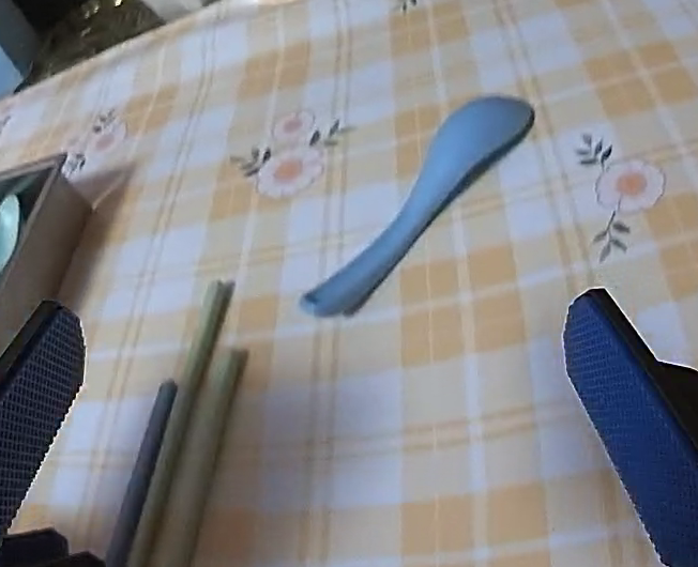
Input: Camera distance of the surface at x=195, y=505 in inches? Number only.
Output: 9.8
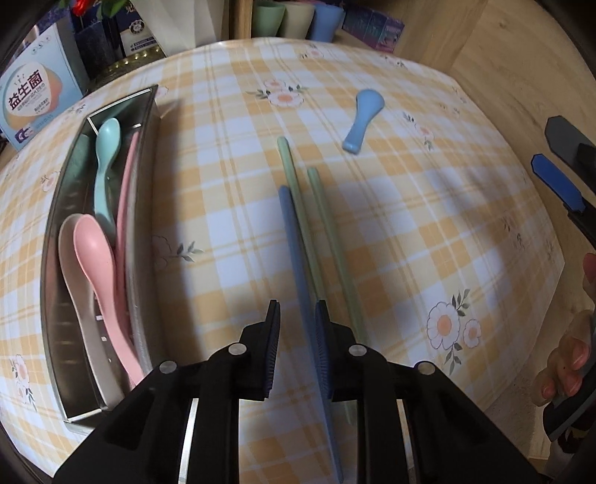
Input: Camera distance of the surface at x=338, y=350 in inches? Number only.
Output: 3.1
